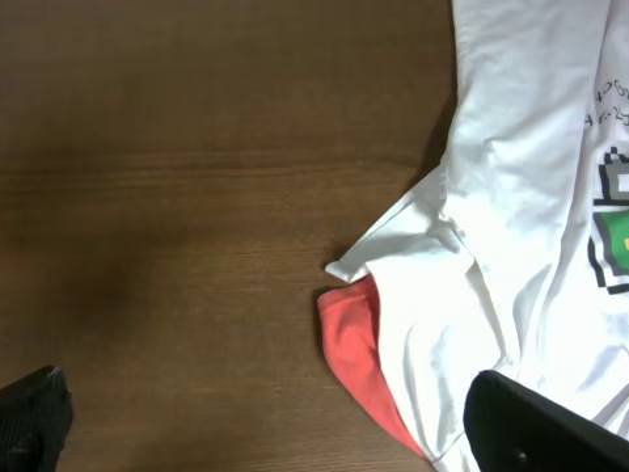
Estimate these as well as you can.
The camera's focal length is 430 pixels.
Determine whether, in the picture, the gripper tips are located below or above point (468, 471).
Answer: Above.
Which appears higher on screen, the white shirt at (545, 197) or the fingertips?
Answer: The white shirt at (545, 197).
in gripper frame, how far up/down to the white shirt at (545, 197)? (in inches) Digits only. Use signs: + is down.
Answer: 1.6
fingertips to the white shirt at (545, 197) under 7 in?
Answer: No.
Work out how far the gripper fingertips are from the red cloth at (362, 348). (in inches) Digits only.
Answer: 9.1
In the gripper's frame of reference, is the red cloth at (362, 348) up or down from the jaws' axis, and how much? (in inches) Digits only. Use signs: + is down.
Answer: 5.2
